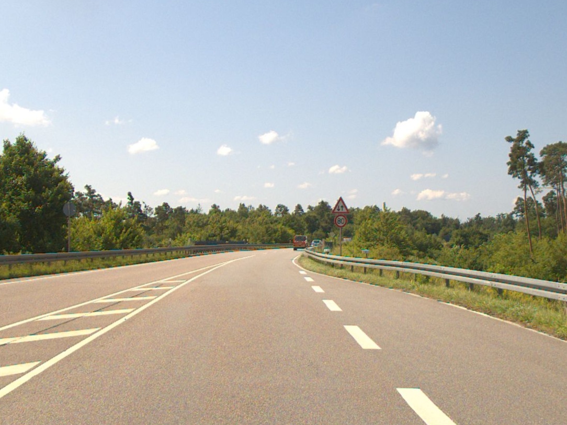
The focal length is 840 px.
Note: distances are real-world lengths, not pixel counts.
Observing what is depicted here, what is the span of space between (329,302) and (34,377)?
11.4 metres

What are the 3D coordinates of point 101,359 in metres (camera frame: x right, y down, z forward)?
(-2.21, 1.71, 10.24)

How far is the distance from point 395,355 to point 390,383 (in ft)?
7.15

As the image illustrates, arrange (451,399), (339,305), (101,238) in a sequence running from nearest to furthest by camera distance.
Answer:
1. (451,399)
2. (339,305)
3. (101,238)

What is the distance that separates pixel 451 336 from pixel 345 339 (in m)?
1.84

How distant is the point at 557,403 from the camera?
797cm

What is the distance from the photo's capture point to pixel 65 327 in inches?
546

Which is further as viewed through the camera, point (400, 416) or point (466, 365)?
point (466, 365)

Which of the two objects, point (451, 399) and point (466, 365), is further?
point (466, 365)

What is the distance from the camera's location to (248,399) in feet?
25.6

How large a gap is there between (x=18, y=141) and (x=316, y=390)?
3844 centimetres

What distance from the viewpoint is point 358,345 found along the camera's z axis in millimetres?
11776

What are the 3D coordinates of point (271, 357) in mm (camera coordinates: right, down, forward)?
(-147, 1738, 10580)

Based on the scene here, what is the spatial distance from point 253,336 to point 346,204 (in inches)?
1007

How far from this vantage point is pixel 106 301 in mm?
19145

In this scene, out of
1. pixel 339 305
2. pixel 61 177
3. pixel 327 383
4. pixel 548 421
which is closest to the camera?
pixel 548 421

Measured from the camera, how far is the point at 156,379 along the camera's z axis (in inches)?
354

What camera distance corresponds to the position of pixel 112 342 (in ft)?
39.3

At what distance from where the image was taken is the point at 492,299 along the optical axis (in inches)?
742

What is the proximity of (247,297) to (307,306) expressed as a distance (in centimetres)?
273

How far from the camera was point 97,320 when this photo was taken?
15010mm

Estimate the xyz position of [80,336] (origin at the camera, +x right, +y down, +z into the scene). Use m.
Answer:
(-3.03, 1.77, 12.53)

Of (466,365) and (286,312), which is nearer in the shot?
(466,365)
